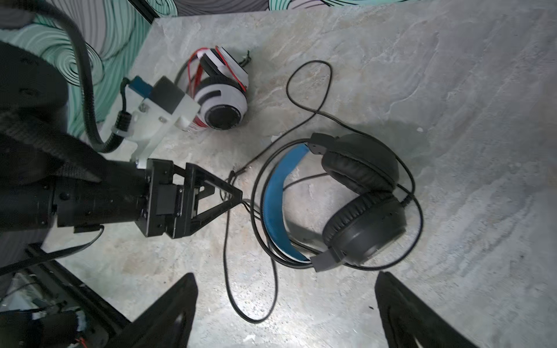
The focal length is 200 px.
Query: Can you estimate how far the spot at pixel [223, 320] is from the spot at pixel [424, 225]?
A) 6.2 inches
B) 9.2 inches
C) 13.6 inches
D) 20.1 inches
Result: C
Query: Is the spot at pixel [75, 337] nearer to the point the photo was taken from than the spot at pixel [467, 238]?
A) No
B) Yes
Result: A
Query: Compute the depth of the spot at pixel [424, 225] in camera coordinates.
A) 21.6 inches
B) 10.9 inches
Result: B
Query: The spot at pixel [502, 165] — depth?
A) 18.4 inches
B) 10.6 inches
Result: B
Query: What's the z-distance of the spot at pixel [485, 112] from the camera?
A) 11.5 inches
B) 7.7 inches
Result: A
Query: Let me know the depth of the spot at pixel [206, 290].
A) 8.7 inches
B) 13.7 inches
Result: B
